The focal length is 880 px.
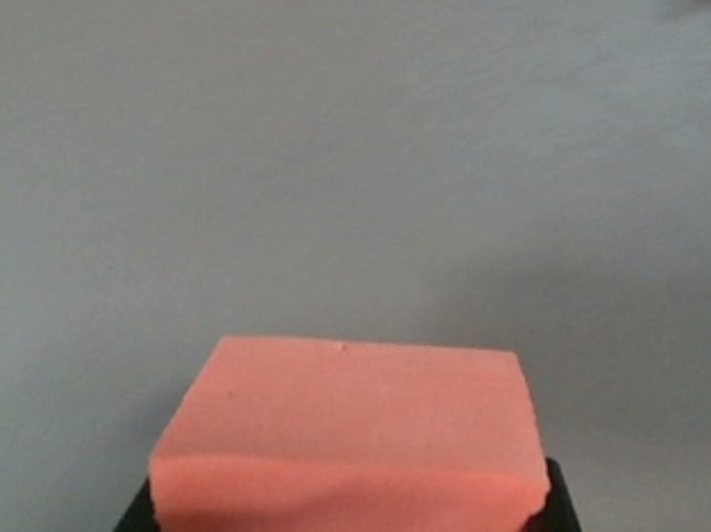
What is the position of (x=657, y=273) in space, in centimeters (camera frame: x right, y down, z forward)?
(9.1, 0.2, 26.2)

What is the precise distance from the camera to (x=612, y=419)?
26.6 cm

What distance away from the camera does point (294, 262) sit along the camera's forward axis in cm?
27.3

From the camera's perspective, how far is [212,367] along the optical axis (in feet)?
0.581

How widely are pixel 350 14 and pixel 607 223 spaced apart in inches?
4.00

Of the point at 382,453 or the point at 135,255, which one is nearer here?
the point at 382,453

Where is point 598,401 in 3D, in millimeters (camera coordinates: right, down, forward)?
(73, 41, 266)

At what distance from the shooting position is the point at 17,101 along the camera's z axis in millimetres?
280

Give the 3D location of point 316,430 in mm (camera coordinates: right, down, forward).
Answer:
(-6, 27, 151)

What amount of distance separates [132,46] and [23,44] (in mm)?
35

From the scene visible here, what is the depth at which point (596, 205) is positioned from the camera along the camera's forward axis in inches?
10.34

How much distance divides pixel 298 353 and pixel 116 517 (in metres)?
0.129

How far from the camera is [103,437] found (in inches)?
11.11

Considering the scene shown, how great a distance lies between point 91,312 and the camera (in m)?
0.281

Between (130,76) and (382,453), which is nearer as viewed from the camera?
(382,453)

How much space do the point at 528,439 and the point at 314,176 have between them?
5.53 inches

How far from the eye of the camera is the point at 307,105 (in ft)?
0.888

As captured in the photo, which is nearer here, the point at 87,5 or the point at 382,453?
the point at 382,453

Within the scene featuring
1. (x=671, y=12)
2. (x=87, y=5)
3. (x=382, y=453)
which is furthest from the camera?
(x=87, y=5)

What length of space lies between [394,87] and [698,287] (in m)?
0.111

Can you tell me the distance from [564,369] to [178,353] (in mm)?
118

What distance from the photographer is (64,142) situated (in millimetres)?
279

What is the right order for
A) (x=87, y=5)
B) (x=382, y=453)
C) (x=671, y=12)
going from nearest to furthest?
(x=382, y=453) → (x=671, y=12) → (x=87, y=5)
